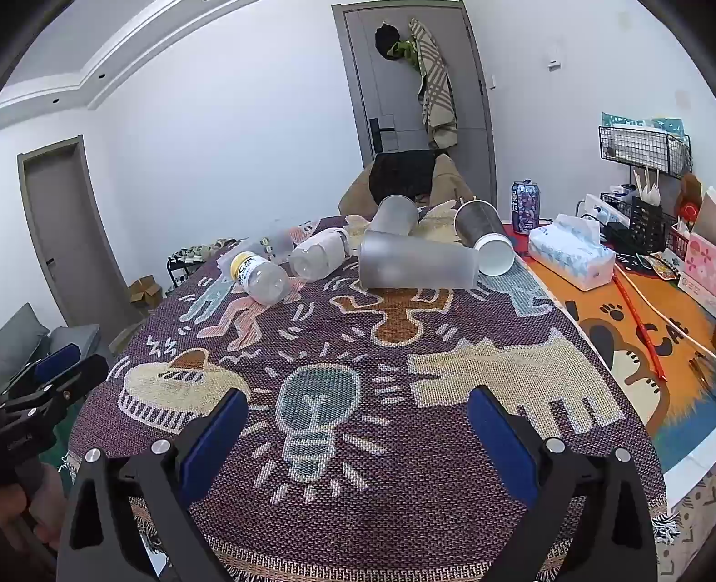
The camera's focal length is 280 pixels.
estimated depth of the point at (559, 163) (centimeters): 88.9
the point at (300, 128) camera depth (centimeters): 159.8
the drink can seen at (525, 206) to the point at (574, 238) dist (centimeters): 18.0
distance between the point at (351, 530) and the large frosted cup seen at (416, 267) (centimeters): 29.9
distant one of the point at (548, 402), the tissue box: tissue box
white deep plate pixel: white deep plate not found
